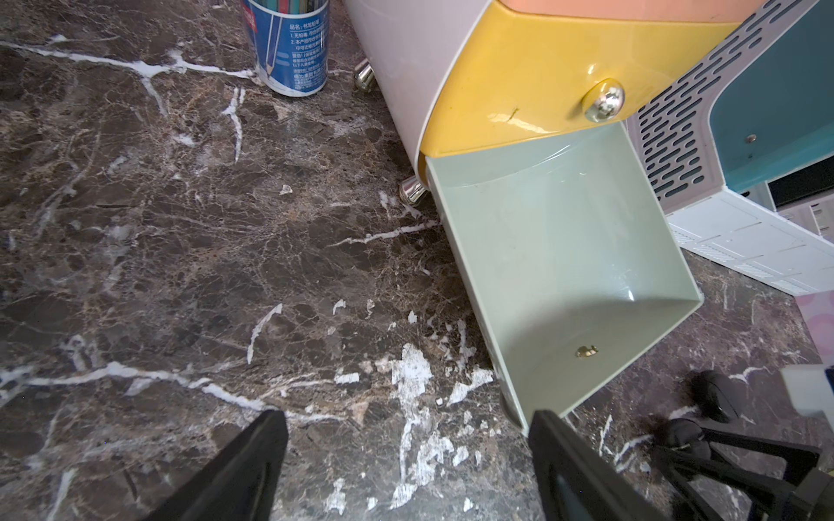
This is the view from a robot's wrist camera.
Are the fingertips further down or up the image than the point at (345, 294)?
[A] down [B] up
[A]
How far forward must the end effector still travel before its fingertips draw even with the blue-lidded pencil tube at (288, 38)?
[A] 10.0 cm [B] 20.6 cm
[B]
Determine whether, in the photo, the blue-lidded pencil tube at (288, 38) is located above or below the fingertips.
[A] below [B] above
[B]
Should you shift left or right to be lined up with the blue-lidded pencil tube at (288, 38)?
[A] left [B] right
[A]
